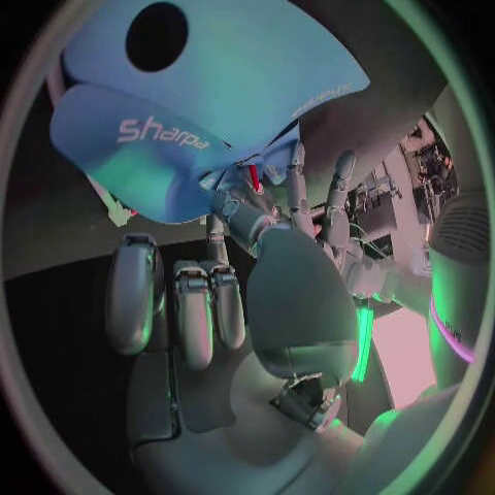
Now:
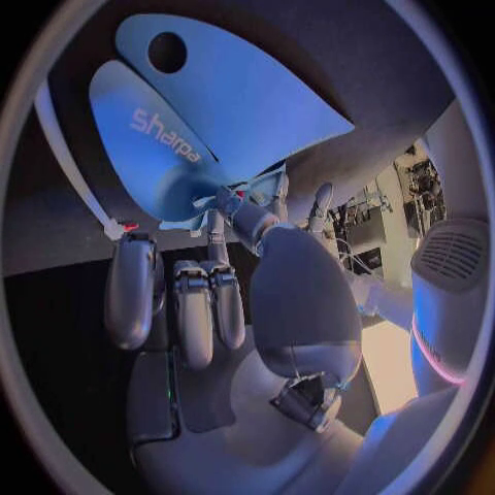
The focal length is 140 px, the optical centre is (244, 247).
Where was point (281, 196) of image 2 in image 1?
[297, 165]
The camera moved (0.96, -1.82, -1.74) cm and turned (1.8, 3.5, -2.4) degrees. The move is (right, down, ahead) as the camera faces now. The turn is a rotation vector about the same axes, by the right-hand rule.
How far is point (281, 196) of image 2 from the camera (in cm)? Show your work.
Match in image 1: (297, 165)
Lens distortion: too large to triangulate
Depth by eye ~ 16.1 cm
